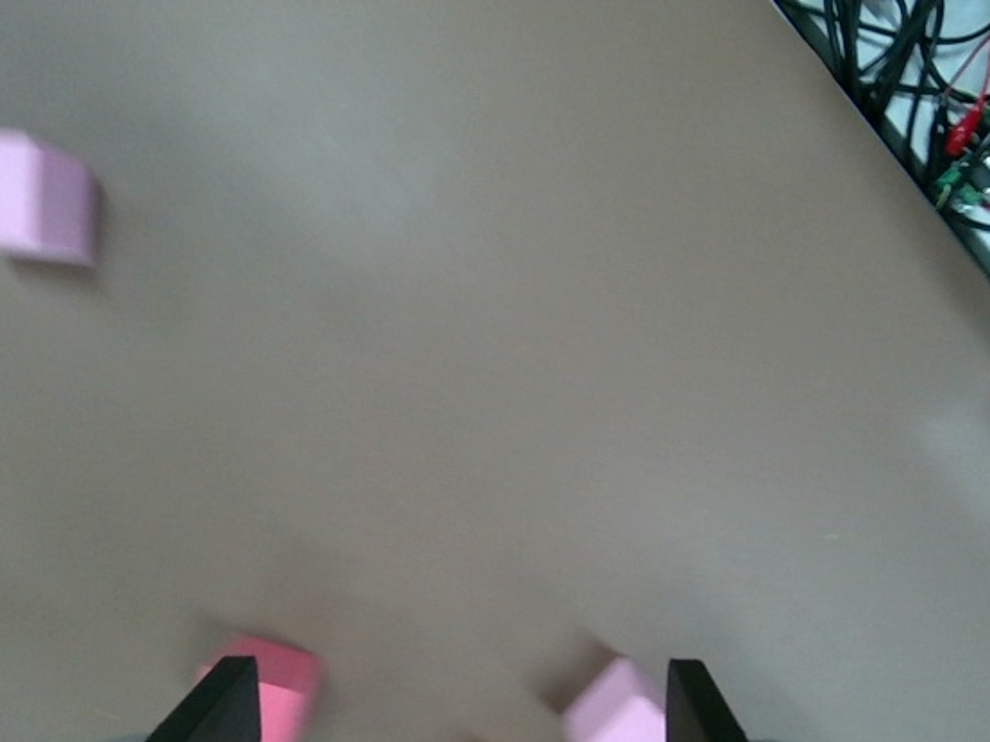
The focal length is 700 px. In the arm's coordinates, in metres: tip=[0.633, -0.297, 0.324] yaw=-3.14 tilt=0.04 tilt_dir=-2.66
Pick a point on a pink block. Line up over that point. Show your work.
Pink block: pixel (613, 725)
Where the gripper would land: (476, 491)
Offset right in the image: about 0.087 m
Offset up in the image: about -0.149 m
Image right, in the arm's axes = (cos(yaw), sin(yaw)) = (cos(-3.14), sin(-3.14)) = (-1.000, -0.002)
Image up, in the arm's axes = (-sin(yaw), cos(yaw)) = (0.002, -1.000)
Move = offset right * image right + offset up * image up = 0.087 * (-1.000, -0.002) + (-0.149) * (0.002, -1.000) = (-0.087, 0.149) m
Goal = tip + move = (0.633, -0.297) + (-0.087, 0.149) = (0.546, -0.148) m
Length of the move = sqrt((-0.087)^2 + 0.149^2) = 0.173 m
Lined up to begin with (within 0.02 m)? 0.173 >= 0.02, so no
